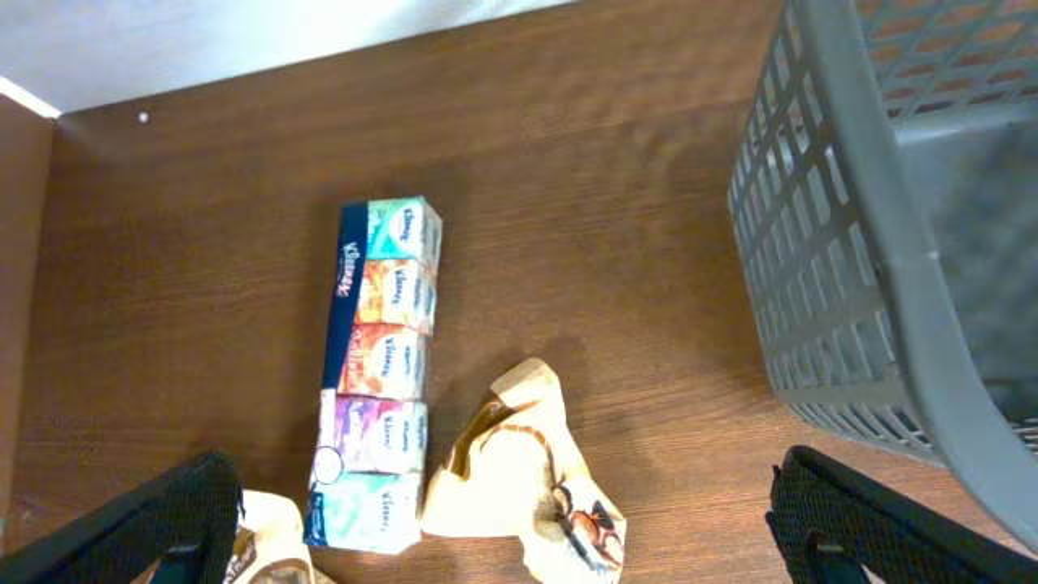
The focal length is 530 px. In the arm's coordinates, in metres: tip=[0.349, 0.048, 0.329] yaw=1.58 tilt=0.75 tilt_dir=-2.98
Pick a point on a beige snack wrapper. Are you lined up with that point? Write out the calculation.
Beige snack wrapper: at (513, 487)
Going straight down, the gripper lands at: (578, 454)
Gap right in the picture ≈ -0.046 m
Gap up in the picture ≈ -0.023 m
Picture right, in the arm's axes = (cos(yaw), sin(yaw)) = (cos(1.58), sin(1.58)) = (-0.009, 1.000)
Picture up, in the arm's axes = (-sin(yaw), cos(yaw)) = (-1.000, -0.009)
Move = gap right × picture right + gap up × picture up = -0.046 × (-0.009, 1.000) + (-0.023) × (-1.000, -0.009) = (0.023, -0.046) m
Target = tip + move = (0.349, 0.048) + (0.023, -0.046) = (0.372, 0.002) m
Distance to move = √(0.023² + (-0.046)²) = 0.051 m
Lined up (within 0.02 m)? 0.051 ≥ 0.02, so no
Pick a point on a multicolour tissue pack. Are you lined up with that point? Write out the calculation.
Multicolour tissue pack: at (368, 455)
Going straight down, the gripper lands at: (578, 454)
Gap right in the picture ≈ -0.148 m
Gap up in the picture ≈ -0.001 m
Picture right, in the arm's axes = (cos(yaw), sin(yaw)) = (cos(1.58), sin(1.58)) = (-0.009, 1.000)
Picture up, in the arm's axes = (-sin(yaw), cos(yaw)) = (-1.000, -0.009)
Move = gap right × picture right + gap up × picture up = -0.148 × (-0.009, 1.000) + (-0.001) × (-1.000, -0.009) = (0.002, -0.148) m
Target = tip + move = (0.349, 0.048) + (0.002, -0.148) = (0.351, -0.100) m
Distance to move = √(0.002² + (-0.148)²) = 0.148 m
Lined up (within 0.02 m)? 0.148 ≥ 0.02, so no
